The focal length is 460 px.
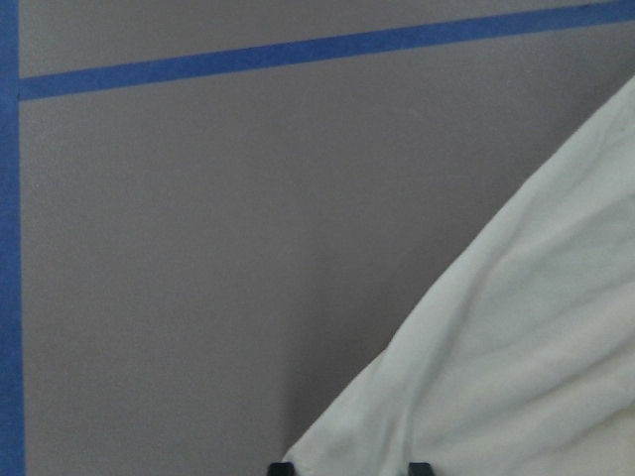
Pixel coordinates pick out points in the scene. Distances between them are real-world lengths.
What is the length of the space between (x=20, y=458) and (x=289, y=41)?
18.4 cm

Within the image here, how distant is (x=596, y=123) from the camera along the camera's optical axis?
17.1 centimetres

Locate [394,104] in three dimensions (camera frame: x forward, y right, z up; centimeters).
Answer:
(18.3, 3.0, 5.4)

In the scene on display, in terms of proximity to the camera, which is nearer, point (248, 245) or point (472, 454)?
point (472, 454)

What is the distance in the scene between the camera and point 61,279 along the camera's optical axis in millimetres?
170

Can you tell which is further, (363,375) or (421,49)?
(421,49)

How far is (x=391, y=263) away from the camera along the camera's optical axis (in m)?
0.171

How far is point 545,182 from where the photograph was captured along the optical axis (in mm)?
166

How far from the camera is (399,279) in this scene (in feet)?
0.556

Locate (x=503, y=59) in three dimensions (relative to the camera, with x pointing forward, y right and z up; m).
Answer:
(0.186, 0.075, 0.073)

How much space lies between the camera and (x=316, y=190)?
0.176 m

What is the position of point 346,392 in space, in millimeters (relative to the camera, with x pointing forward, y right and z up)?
(152, 9, -50)

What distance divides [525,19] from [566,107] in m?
0.042

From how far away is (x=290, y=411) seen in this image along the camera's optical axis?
161 millimetres

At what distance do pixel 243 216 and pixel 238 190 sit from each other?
10 mm

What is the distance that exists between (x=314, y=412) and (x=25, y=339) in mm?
107

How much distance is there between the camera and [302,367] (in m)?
0.164

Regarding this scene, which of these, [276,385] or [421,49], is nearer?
[276,385]

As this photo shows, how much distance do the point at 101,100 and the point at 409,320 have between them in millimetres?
146

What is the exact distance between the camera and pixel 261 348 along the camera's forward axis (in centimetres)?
16.5

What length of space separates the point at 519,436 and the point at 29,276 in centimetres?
18.1
